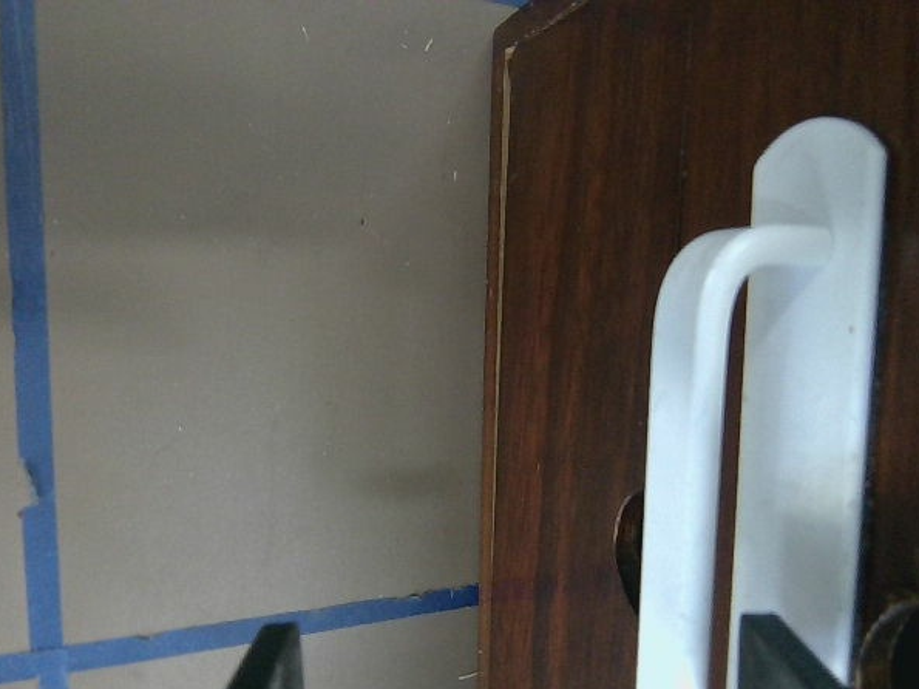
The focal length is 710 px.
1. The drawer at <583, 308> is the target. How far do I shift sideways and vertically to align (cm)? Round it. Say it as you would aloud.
right by three centimetres, up by seven centimetres
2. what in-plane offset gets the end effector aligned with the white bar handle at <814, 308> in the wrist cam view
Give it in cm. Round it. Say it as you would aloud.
right by six centimetres, up by seven centimetres
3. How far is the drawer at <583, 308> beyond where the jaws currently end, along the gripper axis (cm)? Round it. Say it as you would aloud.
seven centimetres
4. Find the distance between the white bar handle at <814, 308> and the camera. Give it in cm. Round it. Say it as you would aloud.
fourteen centimetres
